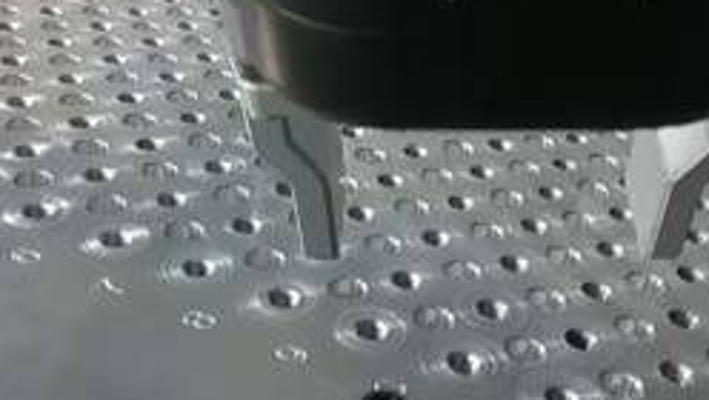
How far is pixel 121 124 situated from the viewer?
239 millimetres

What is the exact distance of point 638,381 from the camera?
0.171 m

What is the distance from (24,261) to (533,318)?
106mm

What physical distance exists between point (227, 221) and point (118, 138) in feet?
0.155

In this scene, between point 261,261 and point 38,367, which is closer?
point 38,367

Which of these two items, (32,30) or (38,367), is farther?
(32,30)

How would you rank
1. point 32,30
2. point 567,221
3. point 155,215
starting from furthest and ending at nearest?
point 32,30
point 567,221
point 155,215

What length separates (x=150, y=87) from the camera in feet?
0.858

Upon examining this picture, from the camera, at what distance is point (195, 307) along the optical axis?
0.176 metres

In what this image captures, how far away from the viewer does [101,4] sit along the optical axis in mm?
316

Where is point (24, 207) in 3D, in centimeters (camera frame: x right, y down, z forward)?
(-7.3, 0.2, 20.0)

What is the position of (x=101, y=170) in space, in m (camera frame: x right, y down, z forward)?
(-0.061, -0.007, 0.218)

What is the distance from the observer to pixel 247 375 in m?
0.160

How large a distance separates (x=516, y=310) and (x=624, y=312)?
25 mm

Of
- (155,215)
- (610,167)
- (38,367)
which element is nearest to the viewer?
(38,367)

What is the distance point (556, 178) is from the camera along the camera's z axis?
0.793 ft

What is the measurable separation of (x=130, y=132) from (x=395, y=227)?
77mm

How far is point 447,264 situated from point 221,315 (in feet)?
0.179

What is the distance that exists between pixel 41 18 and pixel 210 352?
6.92 inches

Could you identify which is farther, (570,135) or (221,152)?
(570,135)

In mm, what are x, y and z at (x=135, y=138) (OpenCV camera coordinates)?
(-57, -16, 234)

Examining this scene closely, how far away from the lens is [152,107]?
25.0 centimetres

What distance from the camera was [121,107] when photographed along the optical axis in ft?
0.813
